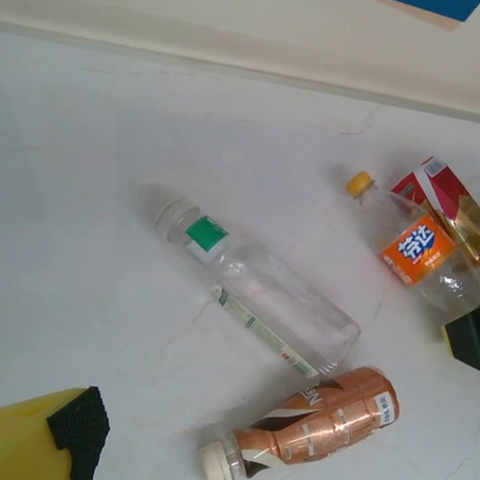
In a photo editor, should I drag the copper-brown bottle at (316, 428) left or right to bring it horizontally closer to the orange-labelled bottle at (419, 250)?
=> Right
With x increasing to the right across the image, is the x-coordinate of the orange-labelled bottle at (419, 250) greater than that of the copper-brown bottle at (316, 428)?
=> Yes
